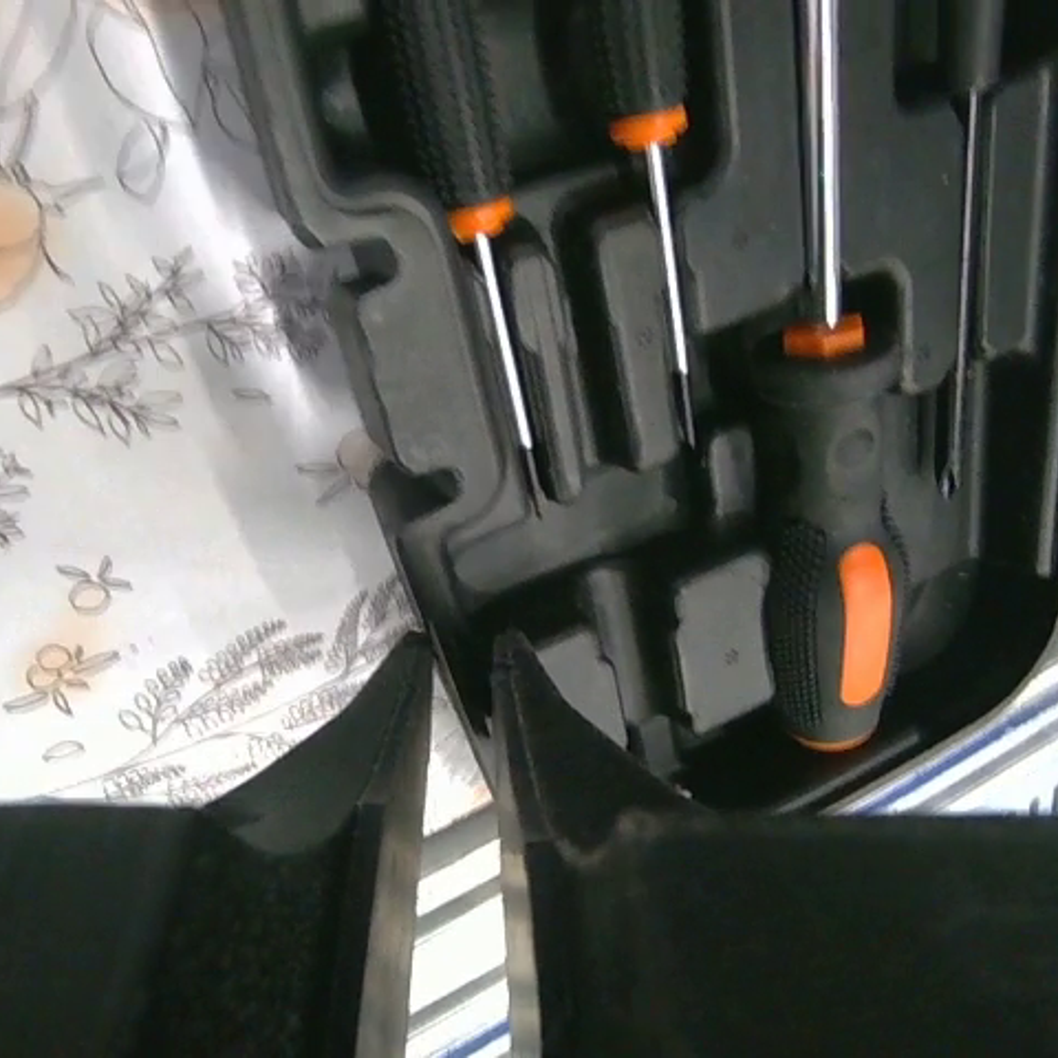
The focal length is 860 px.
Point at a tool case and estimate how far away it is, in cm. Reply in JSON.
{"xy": [633, 583], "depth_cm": 16.6}
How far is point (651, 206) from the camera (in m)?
0.129
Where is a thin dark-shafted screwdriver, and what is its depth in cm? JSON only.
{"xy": [437, 45], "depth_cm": 10.4}
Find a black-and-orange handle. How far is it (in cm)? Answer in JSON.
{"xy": [838, 583], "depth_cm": 16.1}
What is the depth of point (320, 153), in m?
0.099
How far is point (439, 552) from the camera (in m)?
0.132
